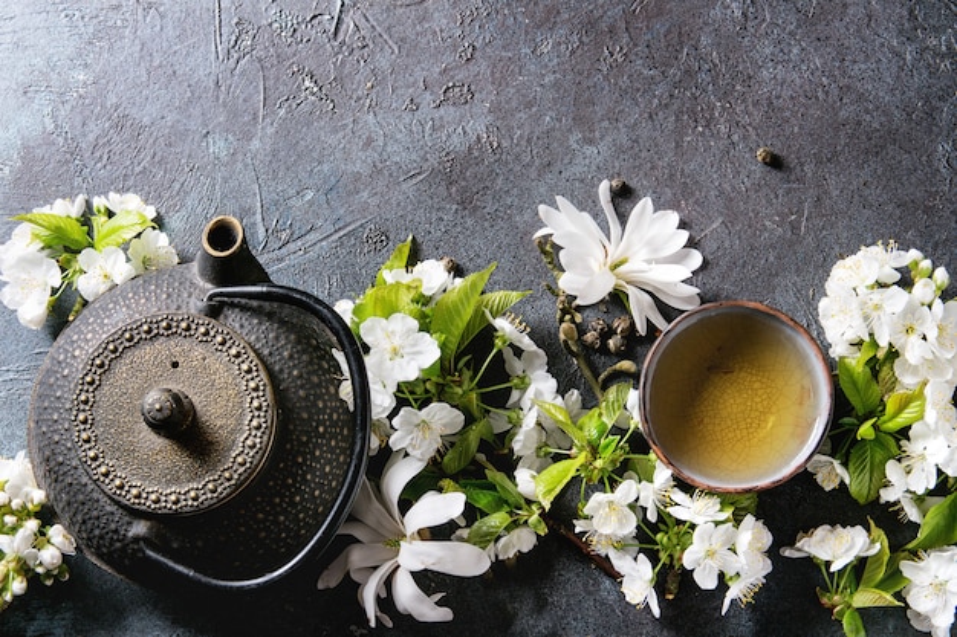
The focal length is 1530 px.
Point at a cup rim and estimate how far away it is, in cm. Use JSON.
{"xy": [812, 364], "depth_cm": 65.2}
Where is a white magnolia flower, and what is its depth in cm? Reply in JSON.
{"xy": [401, 546], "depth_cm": 65.2}
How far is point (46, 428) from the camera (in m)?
0.621
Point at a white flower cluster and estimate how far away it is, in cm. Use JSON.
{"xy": [697, 556], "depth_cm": 64.8}
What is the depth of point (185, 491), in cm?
59.2
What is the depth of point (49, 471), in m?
0.622
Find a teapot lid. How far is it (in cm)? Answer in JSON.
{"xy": [173, 413], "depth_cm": 57.6}
